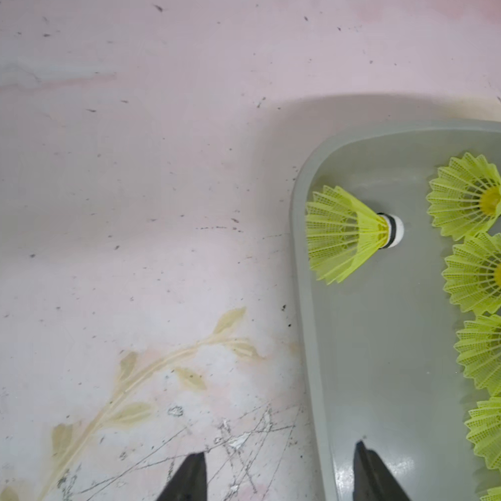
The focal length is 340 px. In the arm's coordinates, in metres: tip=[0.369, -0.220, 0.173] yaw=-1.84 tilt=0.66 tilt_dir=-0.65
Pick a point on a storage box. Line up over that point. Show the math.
Storage box: pixel (314, 364)
Spot straight below the gripper: (222, 386)
Error right in the picture ≈ 0.048 m
Error up in the picture ≈ 0.019 m
Picture right, in the arm's axes = (cos(yaw), sin(yaw)) = (cos(-1.84), sin(-1.84)) = (-0.266, -0.964)
Picture up, in the arm's axes = (-sin(yaw), cos(yaw)) = (0.964, -0.266)
Move = error right × picture right + error up × picture up = 0.048 × (-0.266, -0.964) + 0.019 × (0.964, -0.266) = (0.006, -0.051) m
Target = tip + move = (0.369, -0.220) + (0.006, -0.051) = (0.375, -0.271) m
Distance to move = √(0.006² + (-0.051)²) = 0.051 m
Lined up before the move (within 0.02 m)? 0.051 ≥ 0.02, so no
